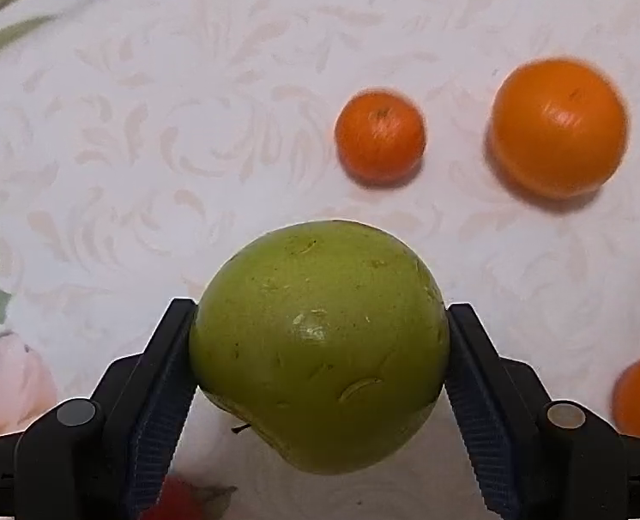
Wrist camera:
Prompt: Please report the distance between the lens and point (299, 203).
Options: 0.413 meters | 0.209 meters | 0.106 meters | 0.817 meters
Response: 0.209 meters

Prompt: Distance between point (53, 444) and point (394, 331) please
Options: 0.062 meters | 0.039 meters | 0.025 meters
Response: 0.062 meters

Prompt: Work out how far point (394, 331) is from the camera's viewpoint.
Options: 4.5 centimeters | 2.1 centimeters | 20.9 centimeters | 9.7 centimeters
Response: 9.7 centimeters

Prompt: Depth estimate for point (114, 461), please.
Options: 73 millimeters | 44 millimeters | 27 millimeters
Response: 73 millimeters

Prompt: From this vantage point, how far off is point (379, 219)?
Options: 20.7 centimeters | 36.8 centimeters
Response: 20.7 centimeters

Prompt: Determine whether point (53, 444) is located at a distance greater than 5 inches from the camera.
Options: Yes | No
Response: No

